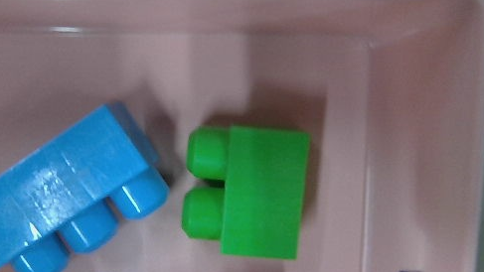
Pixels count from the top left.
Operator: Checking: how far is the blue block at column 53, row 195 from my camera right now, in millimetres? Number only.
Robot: 219
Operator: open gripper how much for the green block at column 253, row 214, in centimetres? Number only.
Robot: 5.3
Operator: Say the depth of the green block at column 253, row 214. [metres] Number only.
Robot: 0.223
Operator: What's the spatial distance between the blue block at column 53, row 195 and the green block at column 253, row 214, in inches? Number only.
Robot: 3.8
